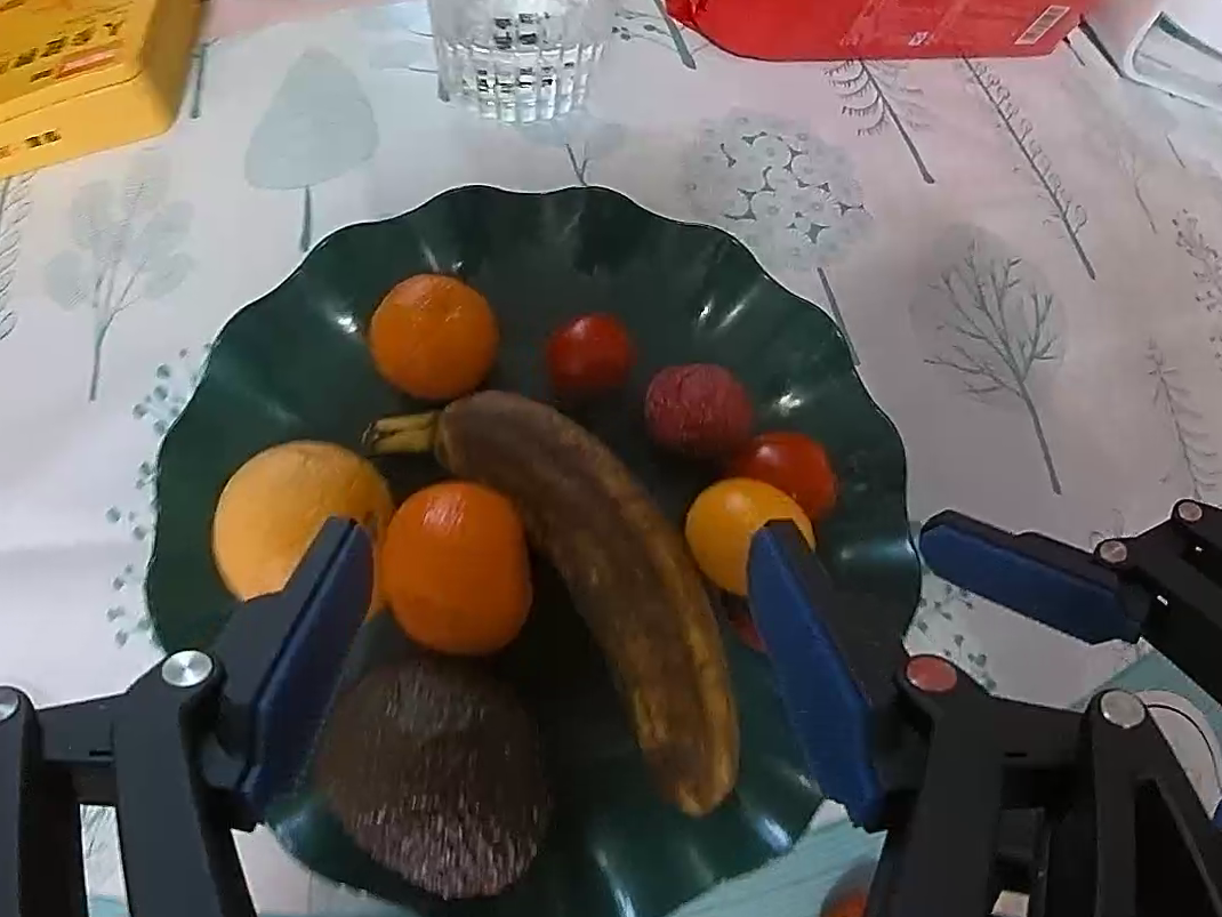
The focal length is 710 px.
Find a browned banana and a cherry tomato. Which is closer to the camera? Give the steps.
Browned banana: at (613, 586), depth: about 18.0 cm
Cherry tomato: at (591, 352), depth: about 21.8 cm
Compare the depths: 18.0 < 21.8
Closer: browned banana
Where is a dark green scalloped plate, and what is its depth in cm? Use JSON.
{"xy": [870, 483], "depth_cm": 21.3}
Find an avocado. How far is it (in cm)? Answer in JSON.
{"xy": [436, 780], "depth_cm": 13.7}
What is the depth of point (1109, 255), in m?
0.288
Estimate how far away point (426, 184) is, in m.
0.274
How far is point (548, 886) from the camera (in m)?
0.162
